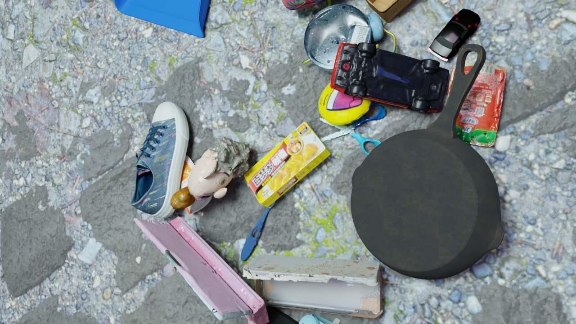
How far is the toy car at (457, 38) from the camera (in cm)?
67.2
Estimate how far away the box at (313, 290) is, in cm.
67.6
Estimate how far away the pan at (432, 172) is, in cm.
60.5
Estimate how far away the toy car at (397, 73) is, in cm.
66.3
